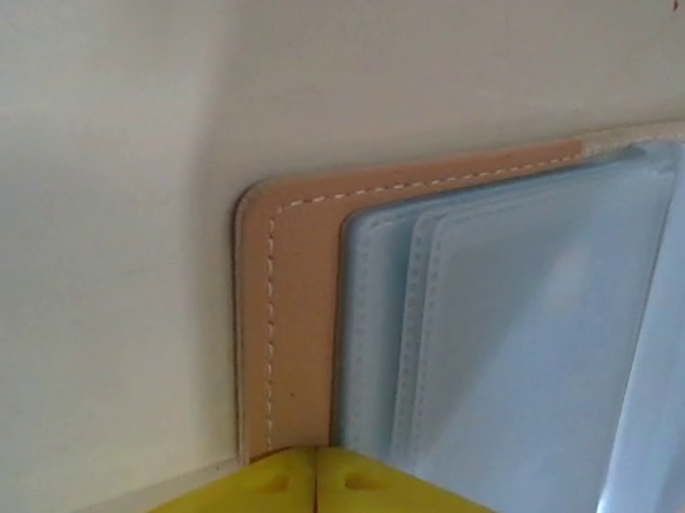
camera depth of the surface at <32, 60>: 5.7 cm
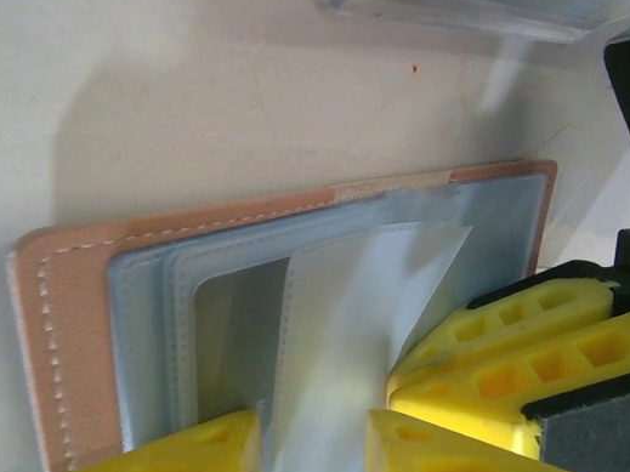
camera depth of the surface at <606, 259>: 23.6 cm
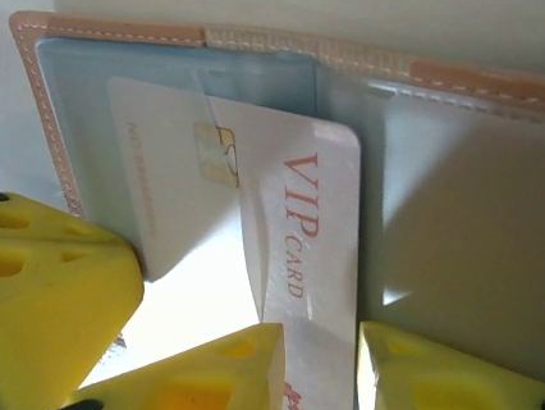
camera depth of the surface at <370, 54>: 7.4 cm
